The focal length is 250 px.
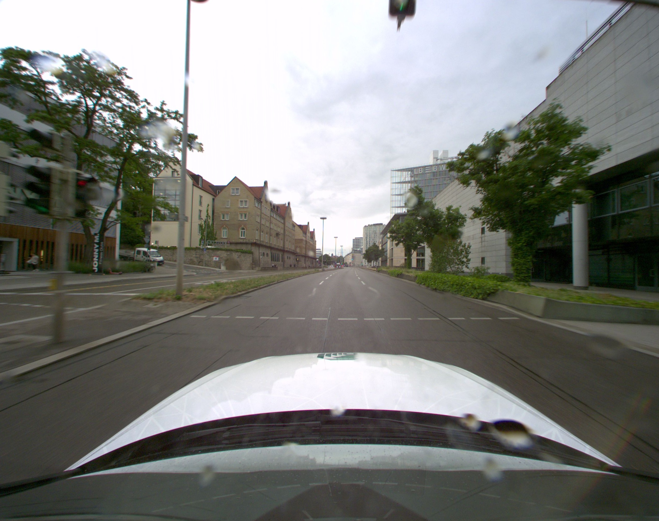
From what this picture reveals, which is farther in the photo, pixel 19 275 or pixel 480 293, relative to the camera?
pixel 19 275

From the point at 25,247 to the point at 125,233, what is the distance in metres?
33.1

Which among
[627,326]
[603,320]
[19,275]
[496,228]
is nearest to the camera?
[627,326]

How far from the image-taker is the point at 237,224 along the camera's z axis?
182 ft

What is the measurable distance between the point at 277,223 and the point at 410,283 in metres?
59.9

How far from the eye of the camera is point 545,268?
68.6 ft

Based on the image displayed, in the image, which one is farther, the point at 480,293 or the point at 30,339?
the point at 480,293

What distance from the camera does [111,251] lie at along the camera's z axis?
30.4m

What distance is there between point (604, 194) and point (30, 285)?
34.6 metres

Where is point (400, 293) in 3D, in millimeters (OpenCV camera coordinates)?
(3078, 1591, 11427)

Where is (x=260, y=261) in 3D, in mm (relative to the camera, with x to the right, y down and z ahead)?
(-17395, 552, 57997)

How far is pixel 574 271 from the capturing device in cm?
1520

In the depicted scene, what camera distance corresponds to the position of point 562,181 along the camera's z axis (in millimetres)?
9546

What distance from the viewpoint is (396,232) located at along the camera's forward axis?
36.1 m

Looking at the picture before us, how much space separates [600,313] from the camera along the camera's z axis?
6.26m

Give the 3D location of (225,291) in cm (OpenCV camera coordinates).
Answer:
(-473, 139, 1075)

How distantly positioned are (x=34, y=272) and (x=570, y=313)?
3462 cm

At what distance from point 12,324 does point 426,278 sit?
15558 millimetres

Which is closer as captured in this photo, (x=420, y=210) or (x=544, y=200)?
(x=544, y=200)

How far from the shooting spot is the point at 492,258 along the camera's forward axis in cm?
2353

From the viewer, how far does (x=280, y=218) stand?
75.1 m

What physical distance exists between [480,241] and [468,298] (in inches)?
777

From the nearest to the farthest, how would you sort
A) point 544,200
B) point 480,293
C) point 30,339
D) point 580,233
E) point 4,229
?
point 30,339 → point 480,293 → point 544,200 → point 580,233 → point 4,229
